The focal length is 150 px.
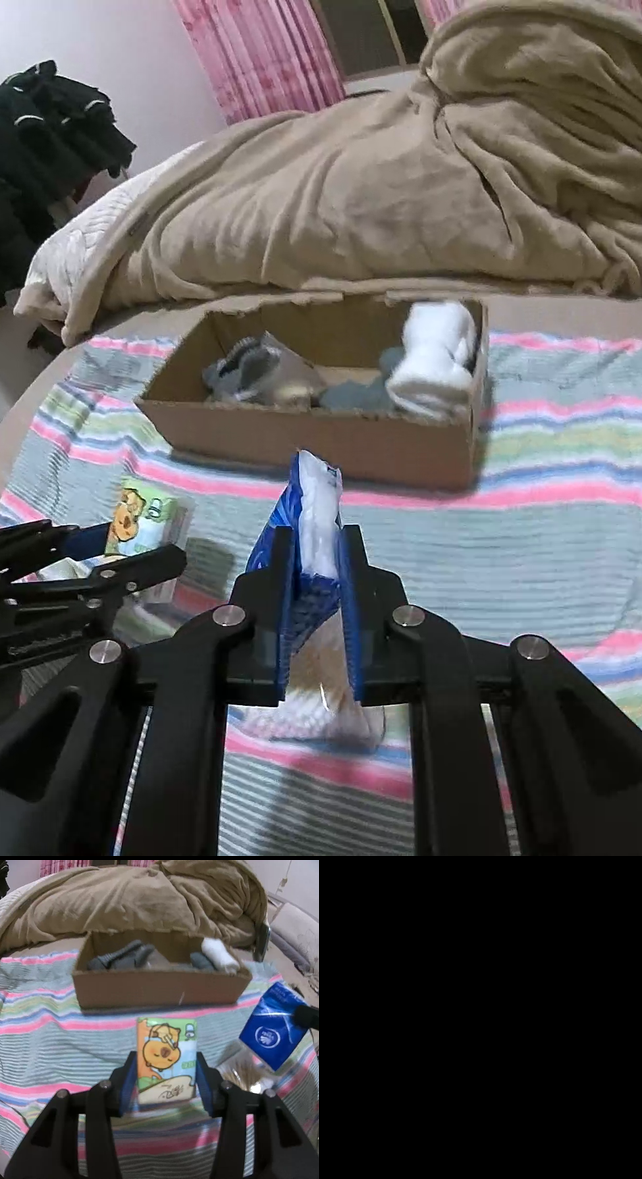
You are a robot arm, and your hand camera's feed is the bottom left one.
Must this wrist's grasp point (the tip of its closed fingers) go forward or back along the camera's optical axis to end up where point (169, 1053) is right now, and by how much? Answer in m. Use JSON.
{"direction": "back", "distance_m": 0.030}

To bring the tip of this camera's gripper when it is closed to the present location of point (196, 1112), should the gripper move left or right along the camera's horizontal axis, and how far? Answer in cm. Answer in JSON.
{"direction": "right", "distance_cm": 3.3}

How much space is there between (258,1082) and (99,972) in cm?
23.3

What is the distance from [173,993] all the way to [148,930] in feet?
0.423

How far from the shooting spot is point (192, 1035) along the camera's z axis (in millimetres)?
105

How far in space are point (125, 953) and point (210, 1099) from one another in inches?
7.82

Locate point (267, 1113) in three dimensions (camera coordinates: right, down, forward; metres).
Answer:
(0.051, 0.045, 0.047)

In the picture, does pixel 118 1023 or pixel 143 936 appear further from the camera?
pixel 143 936

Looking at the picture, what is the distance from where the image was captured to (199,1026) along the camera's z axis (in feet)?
0.661

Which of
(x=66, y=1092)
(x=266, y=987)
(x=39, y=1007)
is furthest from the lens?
(x=266, y=987)

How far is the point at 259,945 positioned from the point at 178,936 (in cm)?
46.8

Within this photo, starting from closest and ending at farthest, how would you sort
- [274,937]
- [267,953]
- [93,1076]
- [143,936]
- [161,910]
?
[93,1076] < [143,936] < [161,910] < [267,953] < [274,937]

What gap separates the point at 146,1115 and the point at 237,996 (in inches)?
8.64

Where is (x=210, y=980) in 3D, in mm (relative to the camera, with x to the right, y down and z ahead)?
(65, -50, 182)

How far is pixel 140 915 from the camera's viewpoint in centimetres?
34.9

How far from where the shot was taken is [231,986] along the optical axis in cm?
20.0

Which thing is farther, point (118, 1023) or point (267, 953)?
point (267, 953)

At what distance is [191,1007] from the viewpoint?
0.222 meters

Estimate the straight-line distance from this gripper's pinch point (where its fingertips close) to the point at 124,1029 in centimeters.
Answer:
7.6

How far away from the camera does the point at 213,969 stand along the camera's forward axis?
22.5 cm

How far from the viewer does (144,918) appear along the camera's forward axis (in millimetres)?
359

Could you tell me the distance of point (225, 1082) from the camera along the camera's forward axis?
7.6cm

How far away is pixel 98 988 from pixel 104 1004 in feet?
0.105

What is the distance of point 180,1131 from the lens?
114mm

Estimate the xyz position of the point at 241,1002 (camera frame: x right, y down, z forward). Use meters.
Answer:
(0.149, -0.032, 0.245)

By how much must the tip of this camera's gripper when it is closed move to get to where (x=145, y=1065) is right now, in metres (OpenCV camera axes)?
(-0.014, -0.003, -0.034)

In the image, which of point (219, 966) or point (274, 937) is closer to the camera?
point (219, 966)
